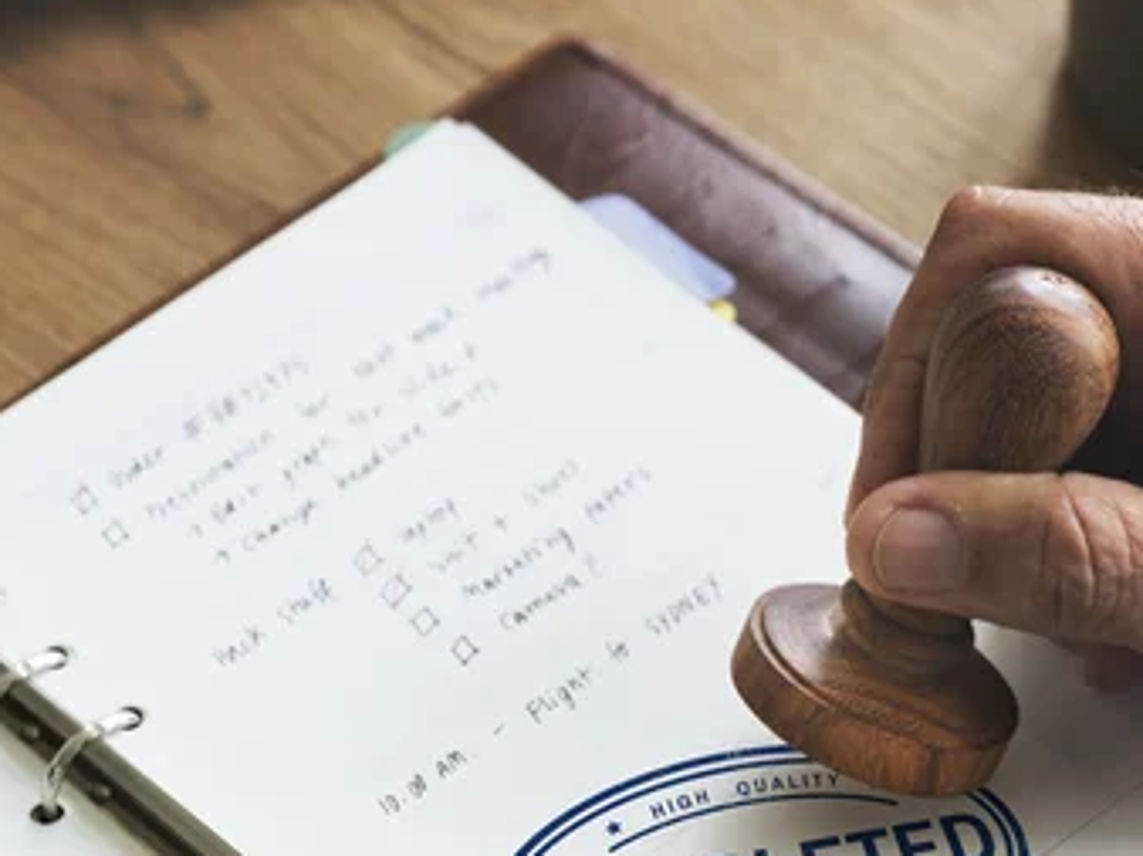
- Range to the white page @ (x=519, y=644)? A rough figure will do.
- 70 cm
- Using depth, how far is the wooden stamp @ (x=907, y=654) from the spot at (x=1050, y=847)? A rough figure will do.
- 4 cm
- How far is the wooden stamp @ (x=907, y=654) from me, looking through this camera? A rough figure will do.
- 68 cm
- what depth is the spot at (x=170, y=417) at
A rough figure will do.
- 73 cm
